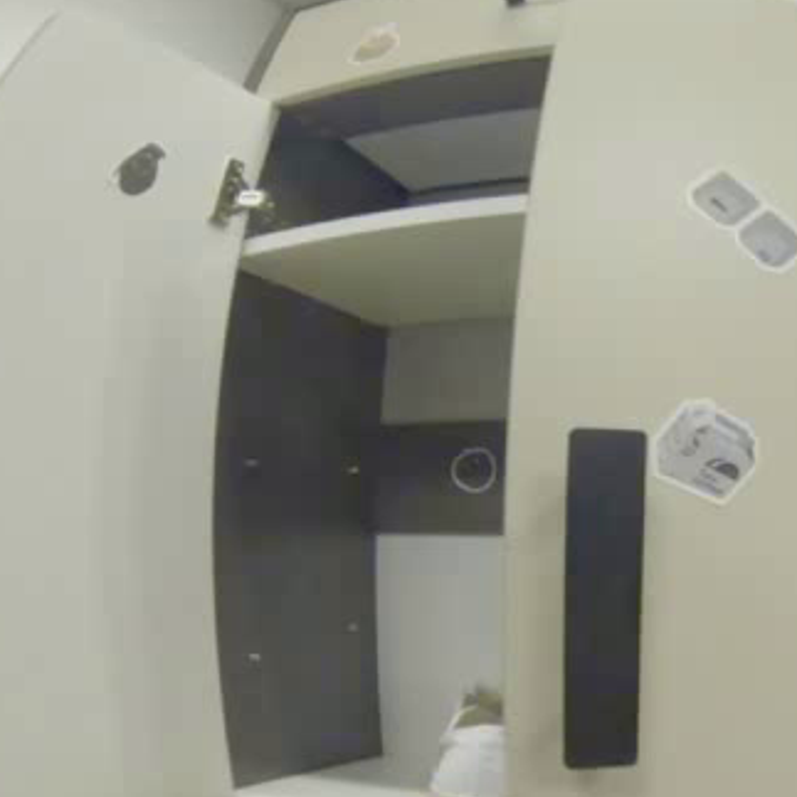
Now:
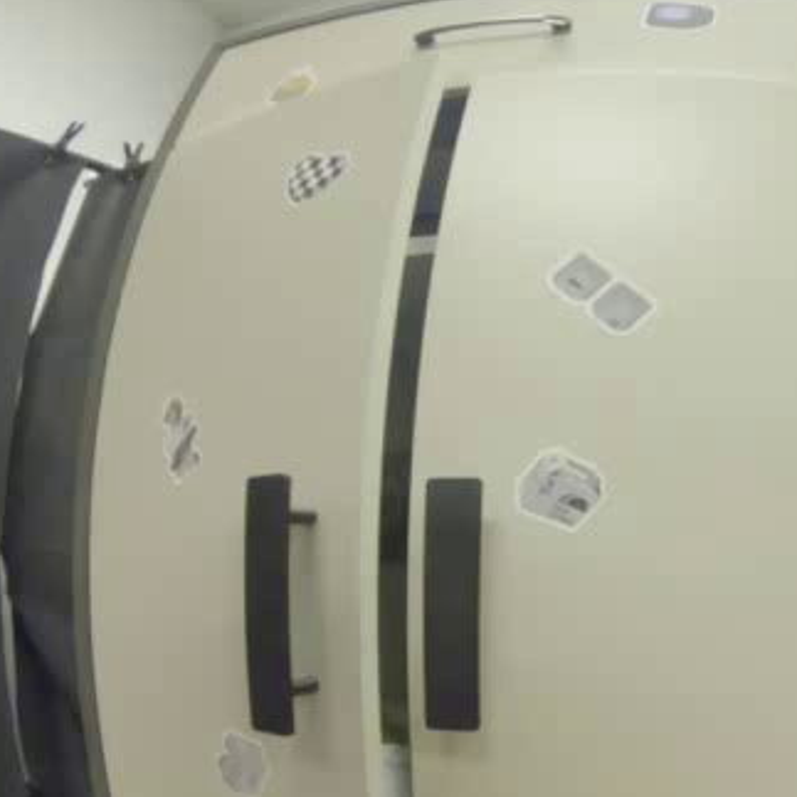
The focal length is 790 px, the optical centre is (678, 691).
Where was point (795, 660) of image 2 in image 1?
out of view
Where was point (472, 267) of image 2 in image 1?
[590, 213]
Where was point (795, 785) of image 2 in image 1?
out of view
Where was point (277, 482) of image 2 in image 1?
moved
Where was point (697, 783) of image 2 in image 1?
out of view
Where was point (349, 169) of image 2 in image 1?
moved
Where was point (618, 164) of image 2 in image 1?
[746, 113]
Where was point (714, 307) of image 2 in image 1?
out of view
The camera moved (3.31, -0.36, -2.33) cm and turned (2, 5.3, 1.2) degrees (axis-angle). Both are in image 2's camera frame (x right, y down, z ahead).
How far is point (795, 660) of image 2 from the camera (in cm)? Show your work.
Same point in image 1: out of view, so can't triangulate
Estimated depth ≈ 42.7 cm
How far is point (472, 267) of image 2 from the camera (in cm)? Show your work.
Same point in image 1: (590, 213)
Lens distortion: too large to triangulate
Estimated depth ≈ 35.5 cm
